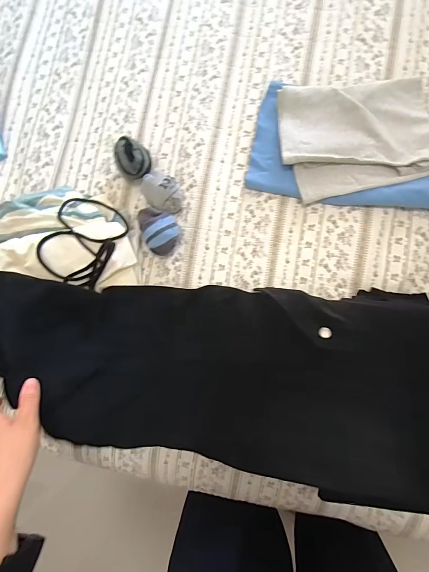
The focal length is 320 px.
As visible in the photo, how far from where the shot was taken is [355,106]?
0.554 metres

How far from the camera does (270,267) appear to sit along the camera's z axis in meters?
0.569

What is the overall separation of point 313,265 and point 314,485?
35.8cm

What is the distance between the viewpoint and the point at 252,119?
601mm

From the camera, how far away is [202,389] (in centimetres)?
53.4

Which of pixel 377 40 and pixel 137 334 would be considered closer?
pixel 137 334

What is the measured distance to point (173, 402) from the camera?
52.9 cm

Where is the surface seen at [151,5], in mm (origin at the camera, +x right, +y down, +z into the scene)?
(-128, -572, 649)

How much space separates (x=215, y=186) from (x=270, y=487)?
539mm

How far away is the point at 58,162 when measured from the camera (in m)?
0.632

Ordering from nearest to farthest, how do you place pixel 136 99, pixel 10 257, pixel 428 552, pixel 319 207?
pixel 10 257, pixel 319 207, pixel 136 99, pixel 428 552

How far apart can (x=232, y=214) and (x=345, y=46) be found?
1.263ft

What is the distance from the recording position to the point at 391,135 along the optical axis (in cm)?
54.7

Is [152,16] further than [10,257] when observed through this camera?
Yes

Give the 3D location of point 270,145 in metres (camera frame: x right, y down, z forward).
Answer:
(0.102, -0.256, 0.578)

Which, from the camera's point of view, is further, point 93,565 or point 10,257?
point 93,565

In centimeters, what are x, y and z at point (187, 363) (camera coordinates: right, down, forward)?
(-4.7, 13.2, 54.4)

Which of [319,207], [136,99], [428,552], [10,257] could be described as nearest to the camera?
[10,257]

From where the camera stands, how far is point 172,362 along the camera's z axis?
54.3 centimetres

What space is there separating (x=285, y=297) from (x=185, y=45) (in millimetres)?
537

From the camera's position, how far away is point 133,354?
1.753ft

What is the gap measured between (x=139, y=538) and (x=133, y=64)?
39.34 inches

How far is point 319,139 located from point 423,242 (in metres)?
0.253
